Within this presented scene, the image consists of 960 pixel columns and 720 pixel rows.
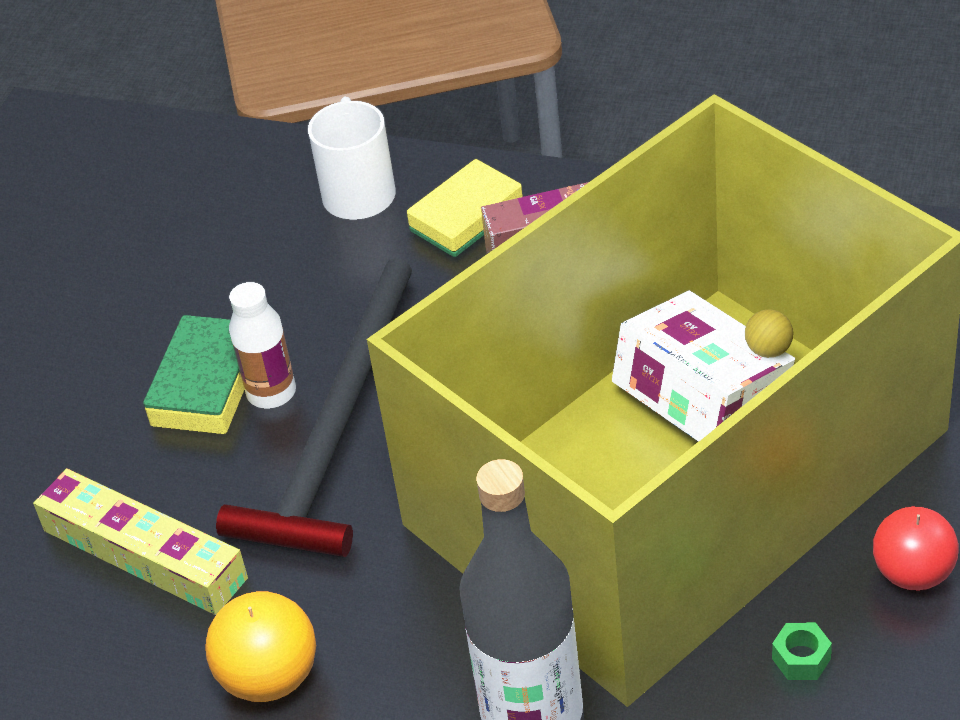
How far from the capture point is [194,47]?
3555mm

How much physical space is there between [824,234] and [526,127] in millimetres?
1676

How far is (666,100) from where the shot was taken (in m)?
3.333

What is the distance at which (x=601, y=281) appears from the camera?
1.710 meters

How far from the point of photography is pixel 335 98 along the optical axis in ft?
8.809

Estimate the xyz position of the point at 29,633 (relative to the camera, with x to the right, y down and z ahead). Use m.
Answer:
(-0.363, 0.221, 1.659)

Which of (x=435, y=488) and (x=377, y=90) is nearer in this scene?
(x=435, y=488)

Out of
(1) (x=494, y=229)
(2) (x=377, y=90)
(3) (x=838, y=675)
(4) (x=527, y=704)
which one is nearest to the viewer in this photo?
(4) (x=527, y=704)

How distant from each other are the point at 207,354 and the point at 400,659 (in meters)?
0.365

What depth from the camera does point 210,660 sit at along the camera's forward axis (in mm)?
1560

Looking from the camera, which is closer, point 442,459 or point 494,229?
point 442,459

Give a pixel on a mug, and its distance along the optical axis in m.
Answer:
[352, 159], 1.914 m

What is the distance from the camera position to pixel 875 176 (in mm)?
3159

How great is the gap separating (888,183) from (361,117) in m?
1.394

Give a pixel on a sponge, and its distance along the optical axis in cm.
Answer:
[460,207], 192.5 cm

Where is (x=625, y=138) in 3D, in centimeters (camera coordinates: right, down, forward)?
(23.2, -35.3, 327.8)

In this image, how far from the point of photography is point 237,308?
1731 millimetres

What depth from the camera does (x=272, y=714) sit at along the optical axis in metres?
1.582

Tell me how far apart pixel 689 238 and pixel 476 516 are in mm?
352
